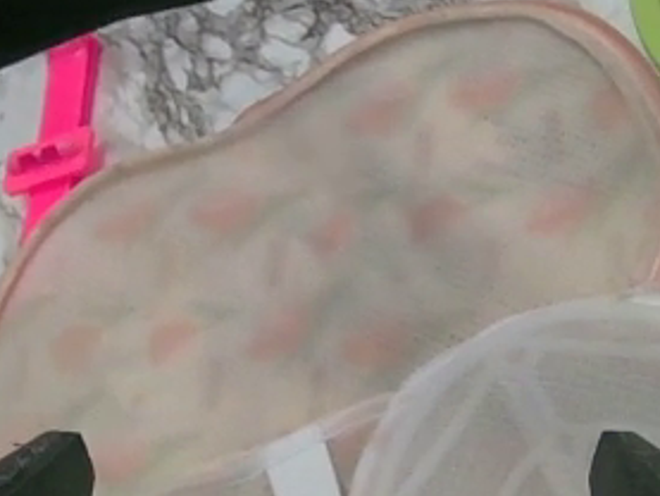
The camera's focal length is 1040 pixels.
The distance separating the surface at column 313, row 475 and the surface at column 248, row 404 is roughly 0.061 metres.
In this image, the depth of the surface at column 313, row 475 is roughly 0.338 metres.
The z-distance from the camera to the surface at column 120, row 127 is 0.509 metres.
The image puts the surface at column 344, row 146 at a depth of 0.432 metres.
The surface at column 425, row 315 is at a depth of 0.373 metres.
The distance of the surface at column 425, row 315 from the surface at column 282, row 466 is about 0.075 metres.
Comparing the surface at column 248, row 404 and the surface at column 511, row 330, the more distant object is the surface at column 248, row 404.
